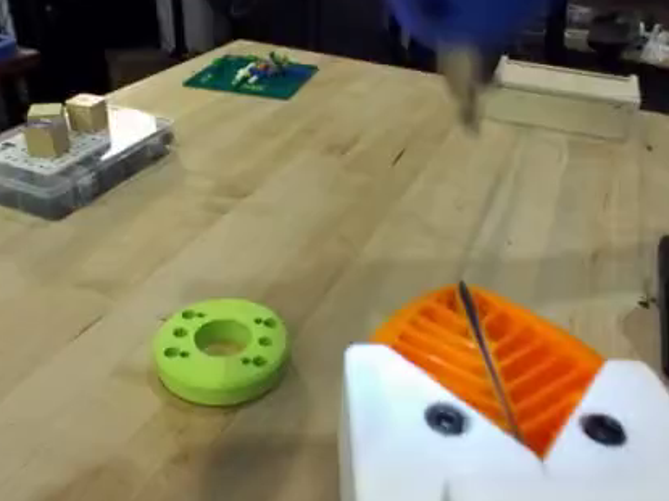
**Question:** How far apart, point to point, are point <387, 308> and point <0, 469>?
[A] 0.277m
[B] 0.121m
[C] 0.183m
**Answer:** A

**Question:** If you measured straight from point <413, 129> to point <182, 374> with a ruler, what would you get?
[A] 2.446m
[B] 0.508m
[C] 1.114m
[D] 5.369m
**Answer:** B

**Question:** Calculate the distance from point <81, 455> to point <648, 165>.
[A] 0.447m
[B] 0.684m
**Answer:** B

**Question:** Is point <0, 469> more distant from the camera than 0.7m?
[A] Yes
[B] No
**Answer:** B

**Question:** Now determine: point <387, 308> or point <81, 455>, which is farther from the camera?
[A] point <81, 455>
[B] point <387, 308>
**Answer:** B

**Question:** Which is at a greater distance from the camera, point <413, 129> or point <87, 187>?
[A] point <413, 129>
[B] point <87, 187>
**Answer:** A

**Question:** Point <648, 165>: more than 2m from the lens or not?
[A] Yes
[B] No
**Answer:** B

